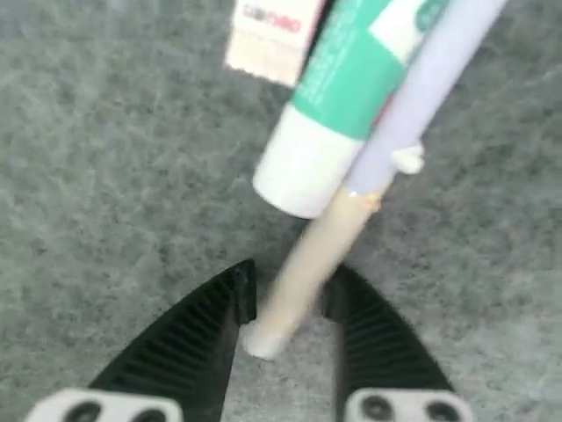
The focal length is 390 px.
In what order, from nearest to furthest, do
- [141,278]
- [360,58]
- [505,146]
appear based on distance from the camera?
1. [360,58]
2. [505,146]
3. [141,278]

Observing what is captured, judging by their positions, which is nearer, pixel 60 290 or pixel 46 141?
pixel 46 141

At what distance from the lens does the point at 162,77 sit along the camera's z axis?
0.102 meters

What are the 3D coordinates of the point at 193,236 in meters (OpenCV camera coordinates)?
(-0.029, 0.008, 0.121)

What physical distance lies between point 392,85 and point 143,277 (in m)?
0.094

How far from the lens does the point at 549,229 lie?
4.49 inches

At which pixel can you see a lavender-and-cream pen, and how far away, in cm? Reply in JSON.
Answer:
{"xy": [386, 132], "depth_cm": 9.6}

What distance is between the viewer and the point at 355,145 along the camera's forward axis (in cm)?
9.5

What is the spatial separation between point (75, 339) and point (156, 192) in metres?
0.068

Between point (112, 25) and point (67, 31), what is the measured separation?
12 millimetres

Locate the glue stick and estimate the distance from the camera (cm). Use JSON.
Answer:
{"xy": [342, 97], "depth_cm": 8.8}

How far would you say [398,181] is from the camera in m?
0.110

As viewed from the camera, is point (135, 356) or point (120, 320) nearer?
point (135, 356)

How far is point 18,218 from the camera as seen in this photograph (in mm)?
122

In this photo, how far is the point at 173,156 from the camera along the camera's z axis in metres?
0.111

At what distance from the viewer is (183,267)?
0.126m

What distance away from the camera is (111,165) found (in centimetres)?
11.3

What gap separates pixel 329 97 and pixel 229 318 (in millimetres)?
64

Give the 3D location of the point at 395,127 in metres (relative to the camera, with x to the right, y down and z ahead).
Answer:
(0.026, -0.020, 0.095)
